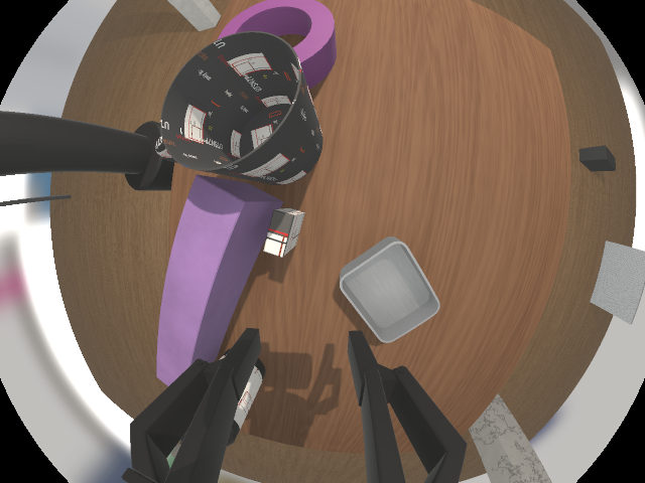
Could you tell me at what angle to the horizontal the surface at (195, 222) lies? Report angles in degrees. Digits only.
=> 0
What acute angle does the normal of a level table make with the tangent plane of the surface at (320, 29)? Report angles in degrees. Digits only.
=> 90
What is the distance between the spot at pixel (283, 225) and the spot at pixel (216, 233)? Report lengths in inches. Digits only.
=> 2.0
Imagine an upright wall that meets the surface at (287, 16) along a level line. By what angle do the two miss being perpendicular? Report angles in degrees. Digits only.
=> 90
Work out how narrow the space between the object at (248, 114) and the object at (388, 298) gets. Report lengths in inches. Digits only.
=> 3.6
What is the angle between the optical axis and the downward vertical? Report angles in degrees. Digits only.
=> 11
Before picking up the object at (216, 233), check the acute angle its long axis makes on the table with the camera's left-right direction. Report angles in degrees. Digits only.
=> 62
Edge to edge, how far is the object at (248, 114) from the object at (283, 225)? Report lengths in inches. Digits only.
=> 0.9
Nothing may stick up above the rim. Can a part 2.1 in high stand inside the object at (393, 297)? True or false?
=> false
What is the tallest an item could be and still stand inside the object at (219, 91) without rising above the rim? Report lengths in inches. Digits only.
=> 4.2
